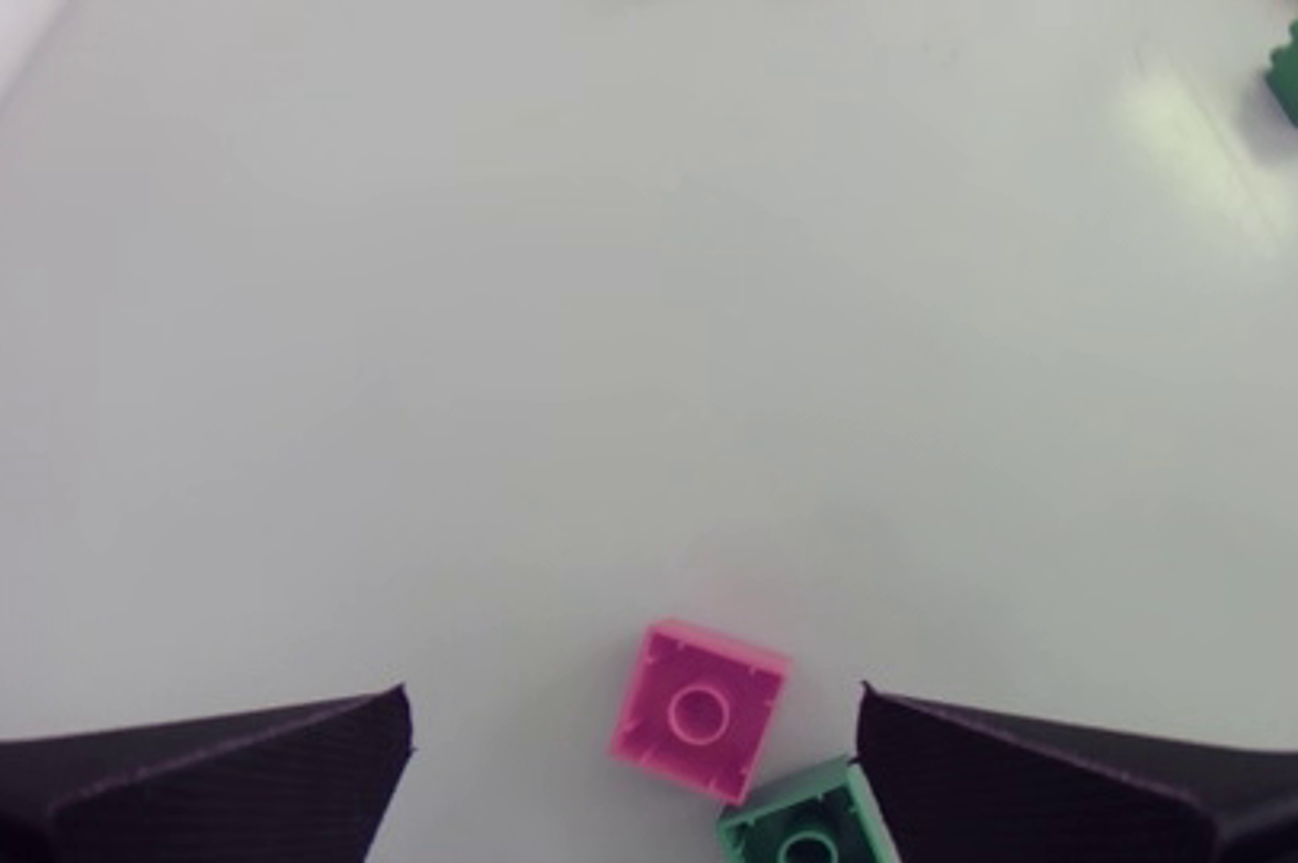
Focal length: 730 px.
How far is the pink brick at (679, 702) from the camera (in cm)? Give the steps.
Actual size ≈ 3.1 cm
Edges: (632, 686), (765, 732)
Size in the image = √((765 - 632)² + (732 - 686)²) = 141 px
Distance = focal length × actual size / size in the image = 730 × 3.1 / 141 = 16.0 cm
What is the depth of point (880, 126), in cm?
16.2
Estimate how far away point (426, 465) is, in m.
0.197
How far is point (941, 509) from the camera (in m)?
0.158
